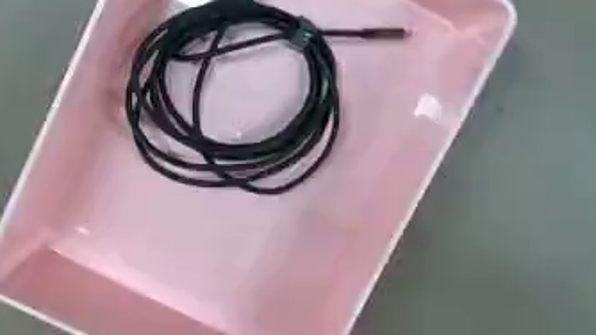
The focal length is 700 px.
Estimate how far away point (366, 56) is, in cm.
53.3
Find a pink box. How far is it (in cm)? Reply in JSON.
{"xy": [234, 293], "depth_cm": 56.6}
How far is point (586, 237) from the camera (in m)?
0.544
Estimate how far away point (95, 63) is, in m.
0.478
